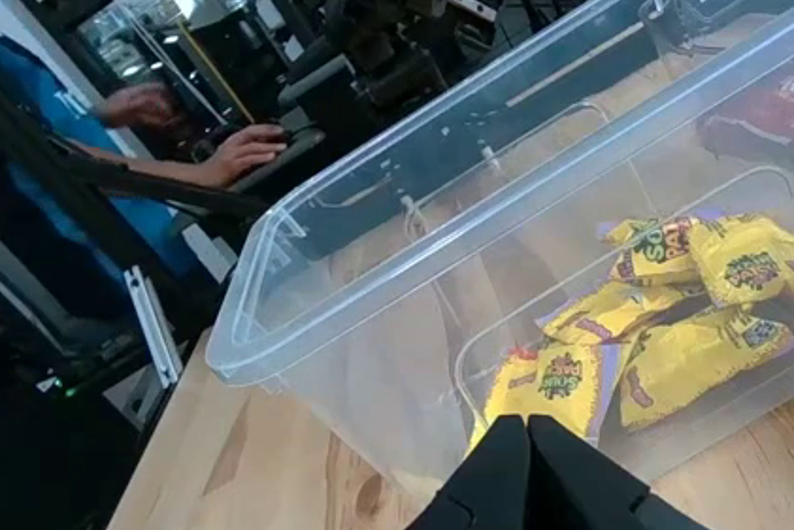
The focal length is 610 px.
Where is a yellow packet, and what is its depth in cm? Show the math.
Position in the image: (694, 353)
Opposite edges: (620, 393), (758, 318)
Size in the image = sqrt((758 - 620)^2 + (393 - 318)^2) = 157 px
True size ≈ 5.7 cm
Depth = focal length * true size / size in the image = 610 * 5.7 / 157 = 22.1 cm
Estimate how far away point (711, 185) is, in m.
0.188
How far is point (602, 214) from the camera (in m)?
0.185
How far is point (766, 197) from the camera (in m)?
0.195
